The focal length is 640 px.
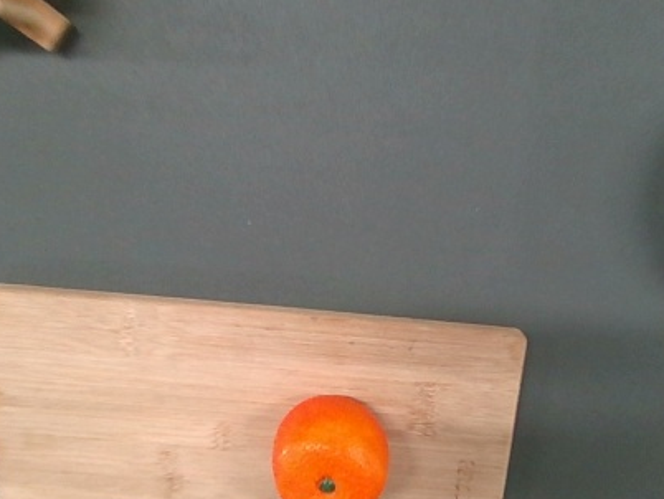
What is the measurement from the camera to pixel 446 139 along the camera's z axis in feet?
1.232

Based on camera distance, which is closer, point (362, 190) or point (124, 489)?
point (362, 190)

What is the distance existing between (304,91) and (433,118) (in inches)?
2.96

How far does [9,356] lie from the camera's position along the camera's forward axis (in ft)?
1.302

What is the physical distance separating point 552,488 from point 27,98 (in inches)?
15.80

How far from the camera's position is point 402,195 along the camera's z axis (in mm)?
381

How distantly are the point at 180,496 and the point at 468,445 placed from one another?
0.615 feet

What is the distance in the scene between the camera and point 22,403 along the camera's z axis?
0.402m

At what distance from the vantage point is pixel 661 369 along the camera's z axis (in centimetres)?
38.5

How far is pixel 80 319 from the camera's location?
1.283 feet

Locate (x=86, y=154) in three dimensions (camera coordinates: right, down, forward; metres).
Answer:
(-0.143, -0.055, 0.388)

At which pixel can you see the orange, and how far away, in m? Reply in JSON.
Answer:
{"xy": [331, 458], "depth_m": 0.341}

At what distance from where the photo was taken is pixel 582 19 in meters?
0.363

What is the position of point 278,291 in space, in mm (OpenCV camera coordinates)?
(-32, 26, 393)

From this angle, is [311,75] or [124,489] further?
[124,489]

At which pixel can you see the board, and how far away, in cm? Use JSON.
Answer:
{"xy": [132, 422], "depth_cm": 39.9}

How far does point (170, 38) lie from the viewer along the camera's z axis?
0.377 m

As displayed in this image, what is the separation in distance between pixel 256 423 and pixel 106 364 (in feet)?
0.324

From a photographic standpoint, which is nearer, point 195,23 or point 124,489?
point 195,23
